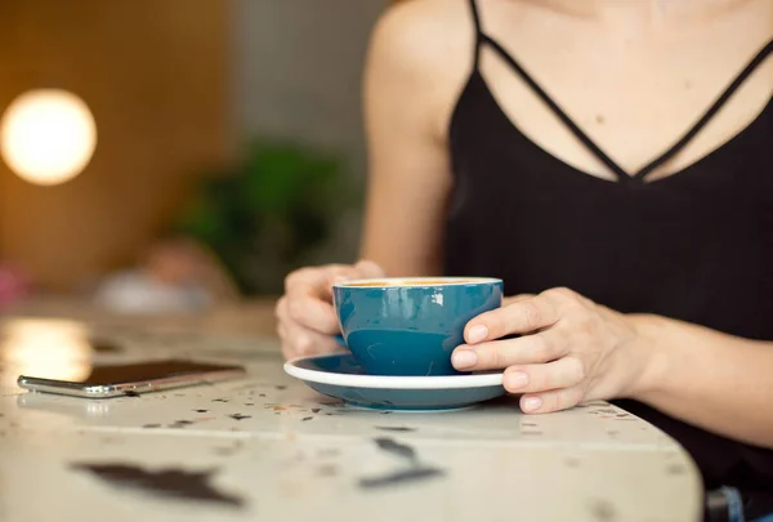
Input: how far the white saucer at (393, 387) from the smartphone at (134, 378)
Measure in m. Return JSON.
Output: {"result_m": 0.184}
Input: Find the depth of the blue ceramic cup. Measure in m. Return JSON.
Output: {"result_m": 0.798}
